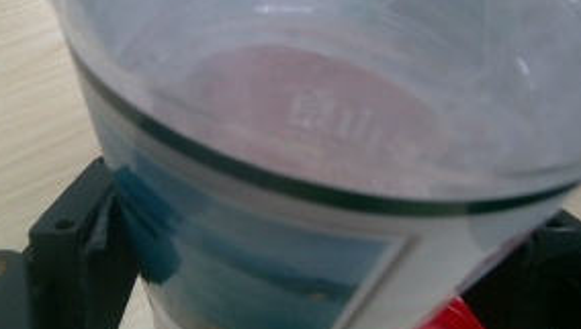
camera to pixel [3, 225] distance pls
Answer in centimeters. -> Roughly 15.5 cm
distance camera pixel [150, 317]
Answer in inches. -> Roughly 5.7 in
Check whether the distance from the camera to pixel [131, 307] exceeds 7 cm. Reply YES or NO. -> YES
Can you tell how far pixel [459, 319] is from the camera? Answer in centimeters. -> Roughly 15.6 cm
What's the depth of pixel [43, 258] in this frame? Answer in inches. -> Roughly 2.5 in
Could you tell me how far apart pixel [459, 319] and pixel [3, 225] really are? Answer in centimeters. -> Roughly 16.5 cm
